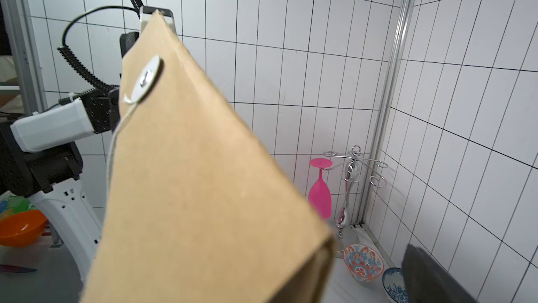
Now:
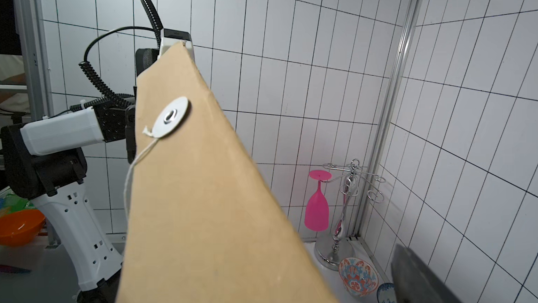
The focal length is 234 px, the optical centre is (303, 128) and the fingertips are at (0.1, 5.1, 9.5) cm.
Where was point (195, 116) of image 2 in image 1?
[167, 71]
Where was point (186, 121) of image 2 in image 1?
[159, 79]
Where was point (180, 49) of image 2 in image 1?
[157, 19]
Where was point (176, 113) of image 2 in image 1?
[150, 73]
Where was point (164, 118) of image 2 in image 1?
[140, 82]
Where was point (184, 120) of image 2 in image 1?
[157, 78]
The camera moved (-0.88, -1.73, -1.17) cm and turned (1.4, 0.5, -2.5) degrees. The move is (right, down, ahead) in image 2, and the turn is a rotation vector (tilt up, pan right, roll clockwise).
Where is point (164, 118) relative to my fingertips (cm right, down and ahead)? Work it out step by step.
Same point in image 1: (140, 82)
Lens distortion: small
Corrected for the turn = (140, 82) rotated by (-1.4, -0.5, 2.5) degrees = (140, 81)
Disparity in y = 81 − 118 = -37 px
Pixels from centre = 81 − 128 = -47 px
Depth = (focal length × move down − pixels from centre × move ahead) / disparity = (234 × (-1.73) − (-47) × (-1.17)) / (-37) = (-404.82 − 54.99) / (-37) = -459.81 / (-37) = 12.4 cm
Right of the camera = (x − centre x) × depth / focal length = (164 − 303) × 12.4 / 234 = -7.4 cm
Down from the camera = (y − centre y) × depth / focal length = (118 − 128) × 12.4 / 234 = -0.5 cm
Offset = (right, down, depth) − fingertips = (-7.4, -0.5, 12.4) − (0.1, 5.1, 9.5) = (-7.5, -5.6, 2.9) cm
Is that point where the fingertips would close? no
